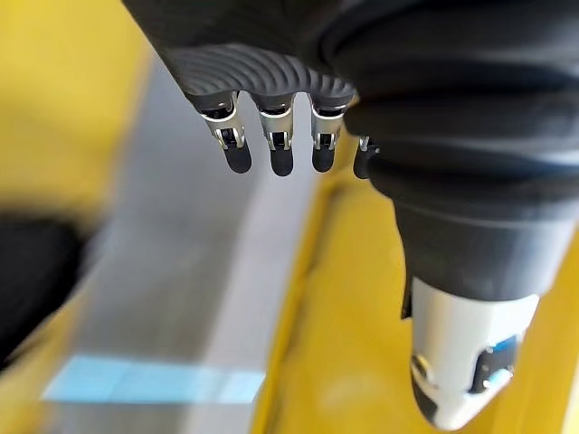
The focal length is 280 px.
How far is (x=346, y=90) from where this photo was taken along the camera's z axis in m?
0.099

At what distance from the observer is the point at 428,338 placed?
0.230 feet

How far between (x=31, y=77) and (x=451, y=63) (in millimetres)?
300

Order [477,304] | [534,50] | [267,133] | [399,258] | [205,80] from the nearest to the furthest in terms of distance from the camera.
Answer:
1. [534,50]
2. [477,304]
3. [205,80]
4. [267,133]
5. [399,258]

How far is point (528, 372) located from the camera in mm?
163

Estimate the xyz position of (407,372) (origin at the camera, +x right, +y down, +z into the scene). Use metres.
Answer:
(0.089, 0.112, 0.227)

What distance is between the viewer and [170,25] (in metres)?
0.068

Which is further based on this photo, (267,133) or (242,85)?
(267,133)

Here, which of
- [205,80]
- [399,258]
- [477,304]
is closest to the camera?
[477,304]

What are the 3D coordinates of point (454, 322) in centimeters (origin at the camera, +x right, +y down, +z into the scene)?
(3.6, 2.0, 6.4)

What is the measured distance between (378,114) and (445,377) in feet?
0.214

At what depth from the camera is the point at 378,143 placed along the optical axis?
0.199ft

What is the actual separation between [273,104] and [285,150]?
4.9cm

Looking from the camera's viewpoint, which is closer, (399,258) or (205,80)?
(205,80)

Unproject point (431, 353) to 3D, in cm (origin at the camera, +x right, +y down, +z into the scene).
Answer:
(3.4, 3.0, 7.1)

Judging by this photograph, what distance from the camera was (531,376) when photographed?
0.534ft

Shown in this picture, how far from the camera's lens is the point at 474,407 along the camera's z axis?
0.241 ft

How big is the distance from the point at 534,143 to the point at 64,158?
0.340 m

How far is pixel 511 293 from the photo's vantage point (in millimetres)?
57

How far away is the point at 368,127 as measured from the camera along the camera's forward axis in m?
0.060

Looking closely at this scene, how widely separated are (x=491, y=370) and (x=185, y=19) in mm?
108
